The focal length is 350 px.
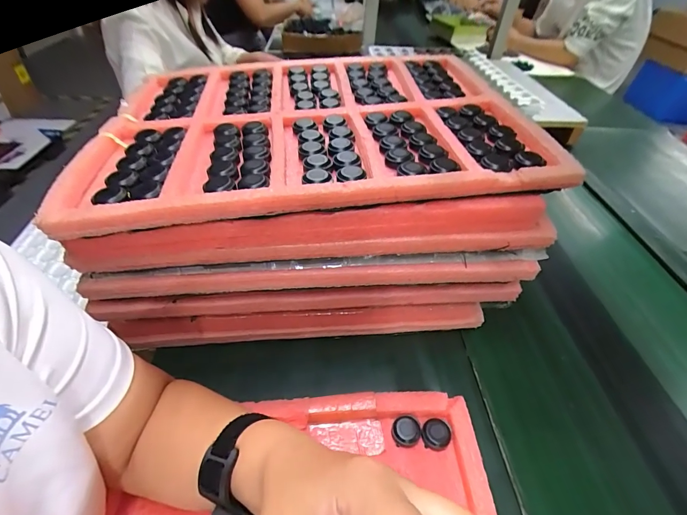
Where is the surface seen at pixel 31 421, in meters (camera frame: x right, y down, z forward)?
(-0.193, 0.101, 0.218)

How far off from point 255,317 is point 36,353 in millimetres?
237

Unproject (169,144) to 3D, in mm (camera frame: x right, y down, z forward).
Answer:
(-194, -126, 394)

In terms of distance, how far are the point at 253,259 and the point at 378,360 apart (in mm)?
232

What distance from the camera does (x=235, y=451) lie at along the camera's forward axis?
23.6 centimetres

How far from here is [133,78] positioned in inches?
28.73

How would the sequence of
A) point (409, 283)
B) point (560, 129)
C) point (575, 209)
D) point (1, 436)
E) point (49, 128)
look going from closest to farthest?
point (1, 436), point (409, 283), point (575, 209), point (560, 129), point (49, 128)

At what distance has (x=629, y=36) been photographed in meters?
1.165

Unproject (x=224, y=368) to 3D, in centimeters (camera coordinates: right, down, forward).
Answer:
(-16.4, 15.3, 48.7)

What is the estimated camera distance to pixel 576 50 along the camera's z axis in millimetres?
1209

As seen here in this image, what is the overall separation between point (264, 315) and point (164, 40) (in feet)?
2.464

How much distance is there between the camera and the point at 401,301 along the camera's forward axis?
1.375ft

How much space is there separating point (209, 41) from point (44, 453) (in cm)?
111.7

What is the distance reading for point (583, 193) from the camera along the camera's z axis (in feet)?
2.399

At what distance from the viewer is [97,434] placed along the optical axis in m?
0.266

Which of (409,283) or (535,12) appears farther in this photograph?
(535,12)

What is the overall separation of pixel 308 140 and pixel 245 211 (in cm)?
13.1

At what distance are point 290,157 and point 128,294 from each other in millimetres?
232

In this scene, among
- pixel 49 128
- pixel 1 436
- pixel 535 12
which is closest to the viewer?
pixel 1 436

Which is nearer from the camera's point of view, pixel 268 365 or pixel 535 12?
pixel 268 365

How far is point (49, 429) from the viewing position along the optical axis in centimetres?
22.8

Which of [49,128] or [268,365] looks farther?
[49,128]

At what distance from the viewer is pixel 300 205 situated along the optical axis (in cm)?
32.3
